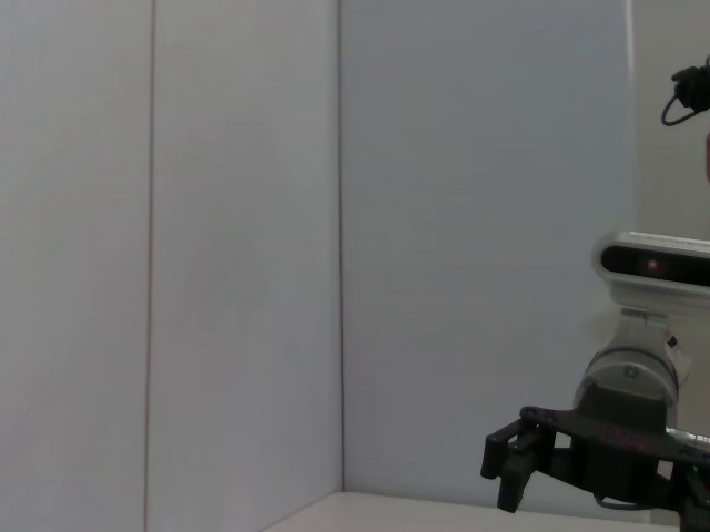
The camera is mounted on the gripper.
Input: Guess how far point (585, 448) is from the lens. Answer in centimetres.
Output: 29.8 centimetres
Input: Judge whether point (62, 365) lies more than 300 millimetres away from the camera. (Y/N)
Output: Y
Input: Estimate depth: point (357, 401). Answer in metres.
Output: 1.002 metres
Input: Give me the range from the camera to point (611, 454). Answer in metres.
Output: 0.292 metres
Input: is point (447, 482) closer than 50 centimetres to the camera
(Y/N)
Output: N
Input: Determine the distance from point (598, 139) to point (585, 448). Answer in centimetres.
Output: 65.6 centimetres
